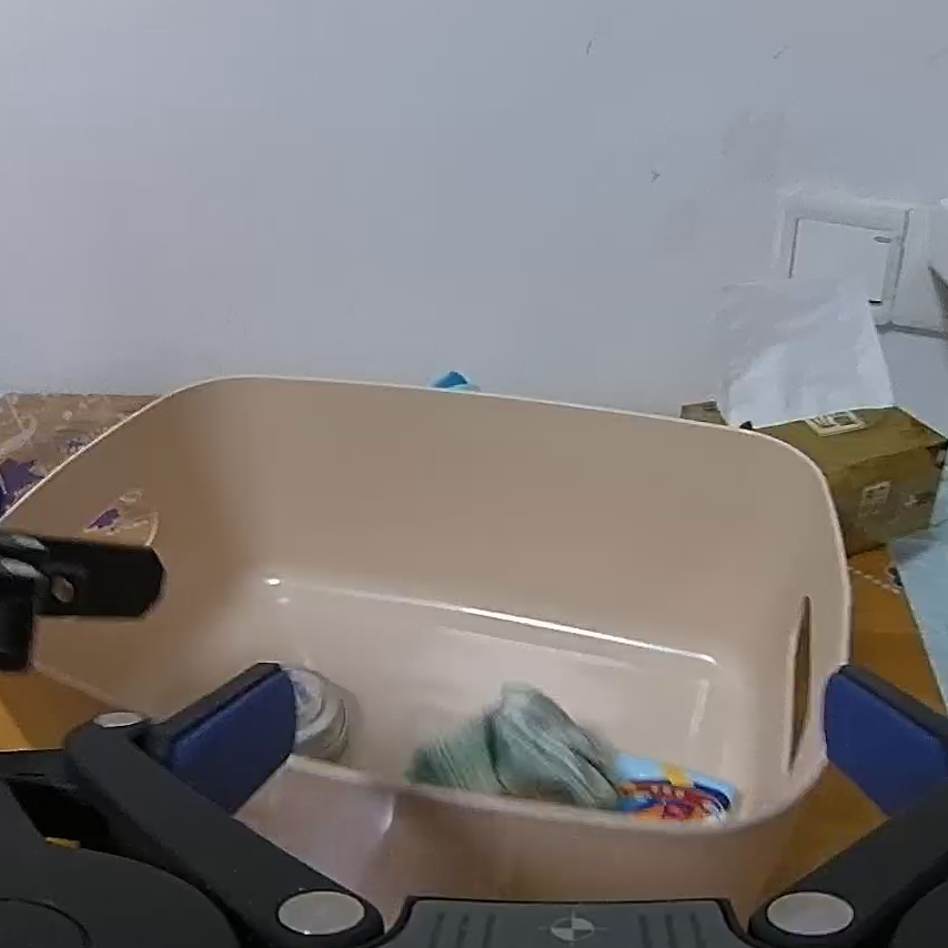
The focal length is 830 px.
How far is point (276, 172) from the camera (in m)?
0.551
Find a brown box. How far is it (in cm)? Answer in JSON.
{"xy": [877, 459], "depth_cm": 43.5}
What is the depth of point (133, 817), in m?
0.066
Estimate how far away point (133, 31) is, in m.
0.498
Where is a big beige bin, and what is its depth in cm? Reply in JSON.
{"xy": [433, 550], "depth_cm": 40.0}
